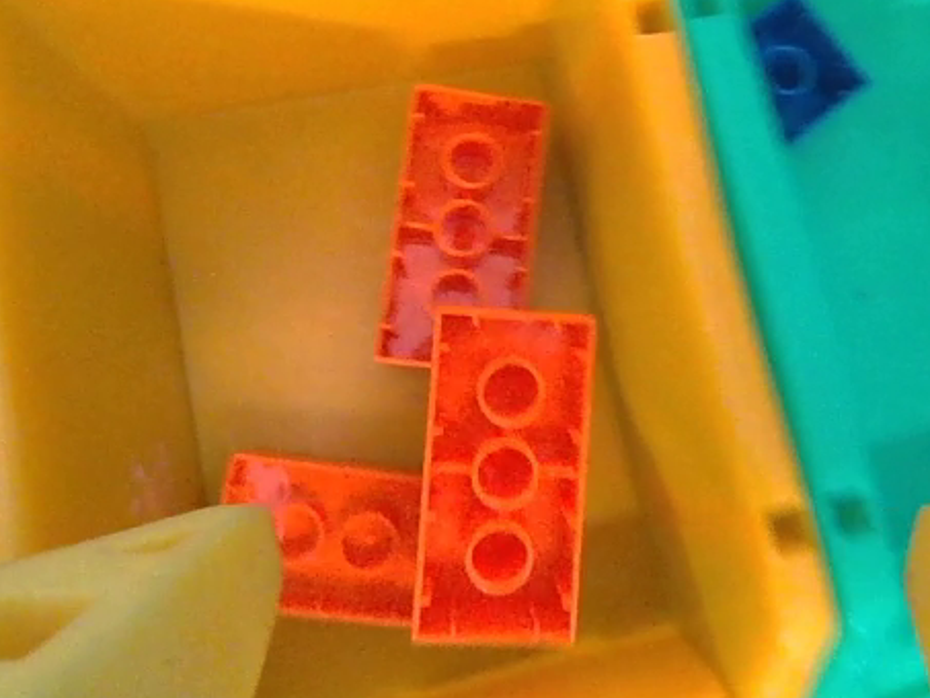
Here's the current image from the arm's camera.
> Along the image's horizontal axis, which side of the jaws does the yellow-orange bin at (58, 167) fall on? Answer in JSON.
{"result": "left"}
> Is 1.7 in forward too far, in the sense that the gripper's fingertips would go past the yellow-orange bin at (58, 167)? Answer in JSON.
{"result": false}
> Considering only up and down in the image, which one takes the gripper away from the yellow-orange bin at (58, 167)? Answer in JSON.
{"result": "down"}
